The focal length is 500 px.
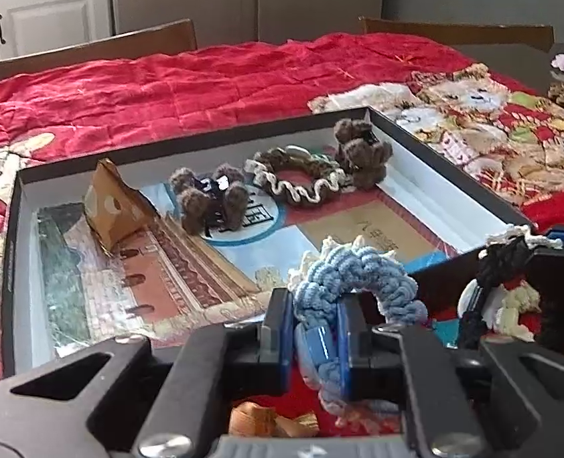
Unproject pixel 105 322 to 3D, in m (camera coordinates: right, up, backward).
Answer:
(-0.103, -0.056, -0.277)

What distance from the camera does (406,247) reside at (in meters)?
0.336

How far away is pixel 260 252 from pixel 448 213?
0.145 meters

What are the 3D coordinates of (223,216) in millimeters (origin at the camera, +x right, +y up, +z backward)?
(-41, 8, -350)

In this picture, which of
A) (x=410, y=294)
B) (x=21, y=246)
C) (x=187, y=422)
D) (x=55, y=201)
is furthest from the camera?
(x=55, y=201)

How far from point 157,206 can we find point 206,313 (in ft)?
0.393

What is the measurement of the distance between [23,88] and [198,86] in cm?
25.4

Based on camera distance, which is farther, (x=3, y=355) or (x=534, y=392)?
(x=3, y=355)

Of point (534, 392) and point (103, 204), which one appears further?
point (103, 204)

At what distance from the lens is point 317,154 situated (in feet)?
1.447

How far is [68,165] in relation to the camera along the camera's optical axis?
368 mm

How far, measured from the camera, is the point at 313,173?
0.406 meters

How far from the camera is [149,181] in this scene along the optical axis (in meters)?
0.395

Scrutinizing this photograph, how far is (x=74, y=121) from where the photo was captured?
1.708ft

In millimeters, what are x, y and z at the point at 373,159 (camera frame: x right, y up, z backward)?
(70, 53, -376)

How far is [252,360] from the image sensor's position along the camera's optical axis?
0.102 m

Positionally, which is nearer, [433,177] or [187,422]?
[187,422]

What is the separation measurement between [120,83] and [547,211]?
0.516 metres

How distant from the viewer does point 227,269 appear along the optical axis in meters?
0.319

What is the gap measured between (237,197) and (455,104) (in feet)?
1.143

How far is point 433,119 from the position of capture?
0.526 m

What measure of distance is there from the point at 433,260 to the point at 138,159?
239 millimetres

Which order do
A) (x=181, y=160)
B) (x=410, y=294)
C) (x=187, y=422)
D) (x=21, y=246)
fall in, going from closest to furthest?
(x=187, y=422)
(x=410, y=294)
(x=21, y=246)
(x=181, y=160)
